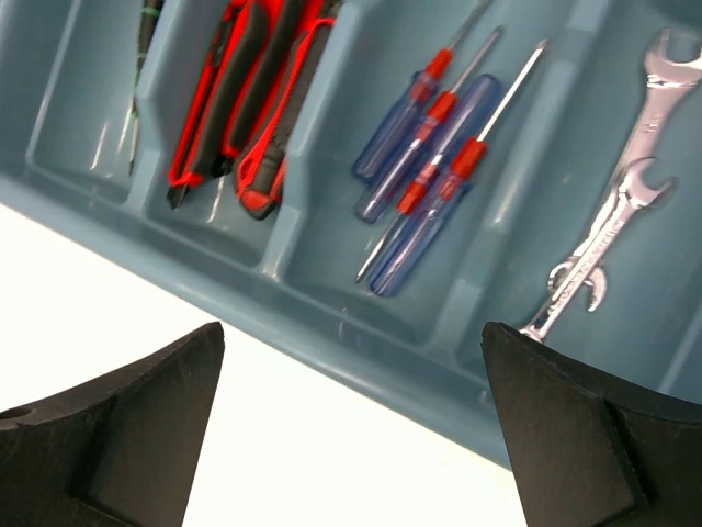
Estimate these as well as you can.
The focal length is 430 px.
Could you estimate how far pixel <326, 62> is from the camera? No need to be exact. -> 25 cm
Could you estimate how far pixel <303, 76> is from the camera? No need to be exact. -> 29 cm
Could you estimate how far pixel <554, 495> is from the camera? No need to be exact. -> 10 cm
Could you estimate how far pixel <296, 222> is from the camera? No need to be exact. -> 27 cm
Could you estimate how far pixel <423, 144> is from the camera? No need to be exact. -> 28 cm
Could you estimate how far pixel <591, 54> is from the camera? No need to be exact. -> 23 cm
